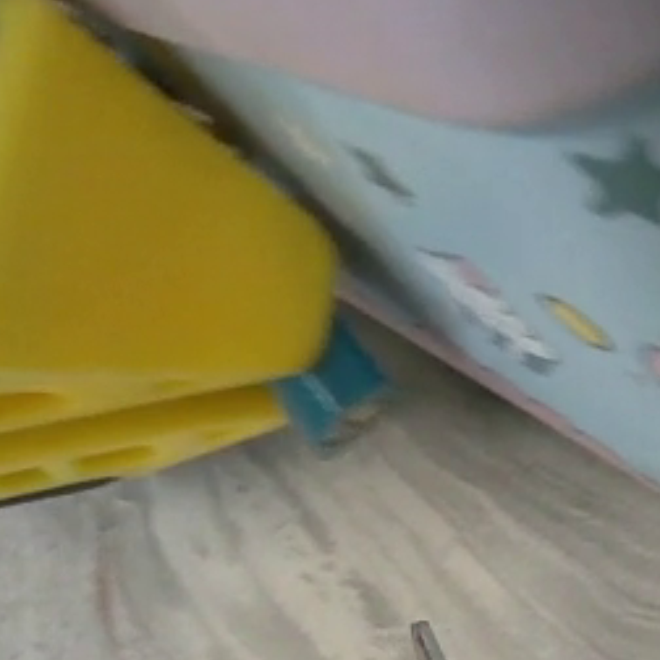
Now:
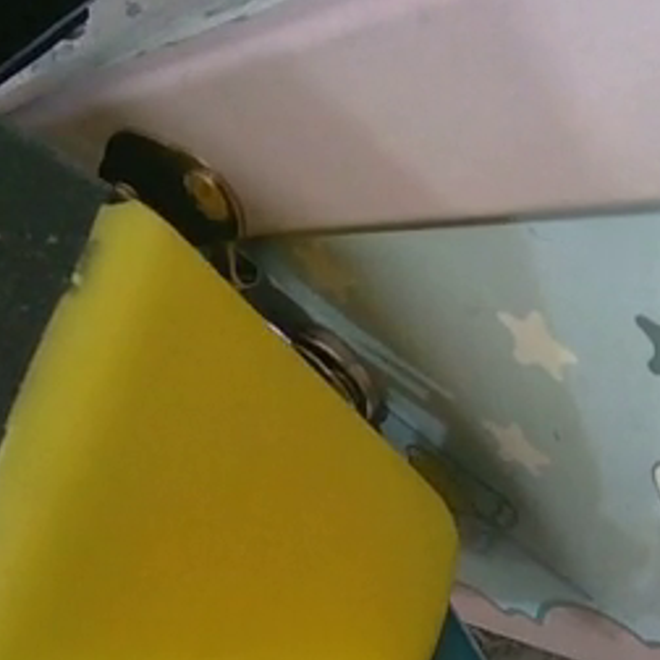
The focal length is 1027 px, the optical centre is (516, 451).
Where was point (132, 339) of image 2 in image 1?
moved
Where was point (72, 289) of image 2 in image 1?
moved
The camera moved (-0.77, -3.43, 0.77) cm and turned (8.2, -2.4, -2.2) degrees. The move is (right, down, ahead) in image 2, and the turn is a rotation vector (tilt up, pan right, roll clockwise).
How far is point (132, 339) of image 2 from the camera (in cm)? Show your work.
Same point in image 1: it moved, so can't triangulate
Depth ≈ 7.0 cm
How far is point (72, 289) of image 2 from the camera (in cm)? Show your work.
Same point in image 1: it moved, so can't triangulate
Depth ≈ 7.0 cm
